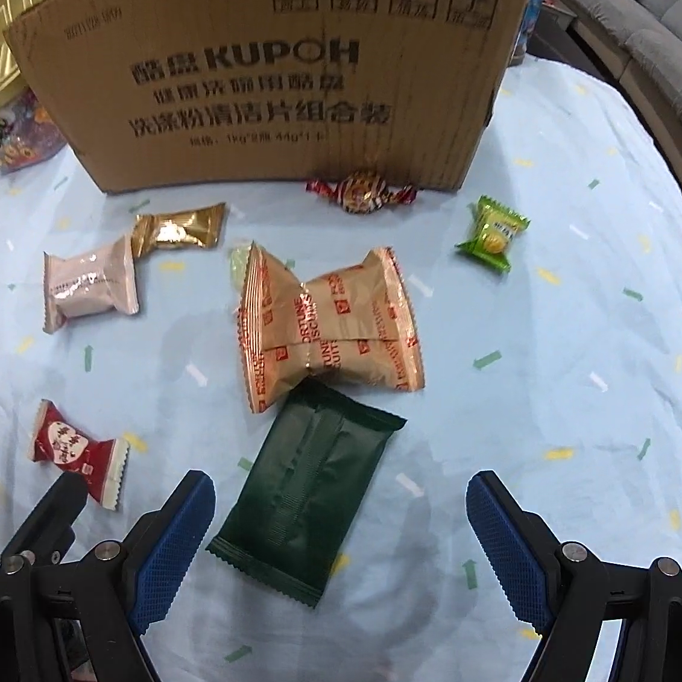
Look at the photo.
Input: Starting at the small green sachet at pixel (492, 233) in the picture, which horizontal direction leads toward the red twist-wrapped candy at pixel (362, 193), left or right?
1: left
2: right
Output: 1
Input: If this image were a map with north pointing down, which of the dark green flat packet at pixel (304, 492) or the red twist-wrapped candy at pixel (362, 193) would lie further north?
1: the dark green flat packet
2: the red twist-wrapped candy
Output: 1
Input: If the small green sachet at pixel (492, 233) slid into the red twist-wrapped candy at pixel (362, 193), which way would the red twist-wrapped candy at pixel (362, 193) get knocked from the camera's view, left or right?
1: right
2: left
Output: 2
